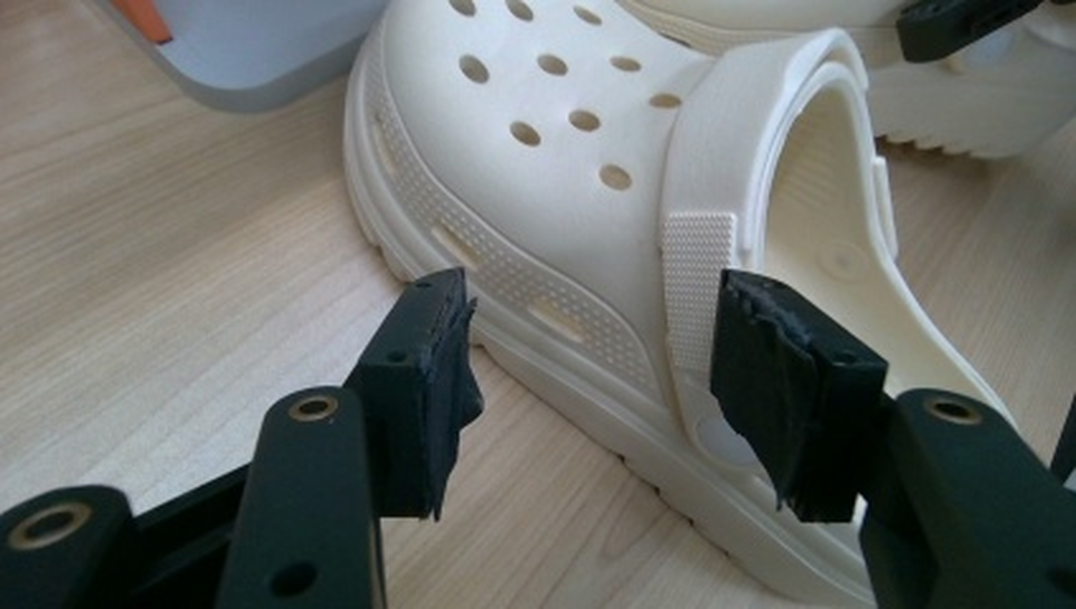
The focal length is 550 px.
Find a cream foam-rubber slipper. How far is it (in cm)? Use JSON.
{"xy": [584, 161], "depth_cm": 14.2}
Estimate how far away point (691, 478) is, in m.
0.160
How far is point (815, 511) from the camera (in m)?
0.080
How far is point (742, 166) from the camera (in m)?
0.117
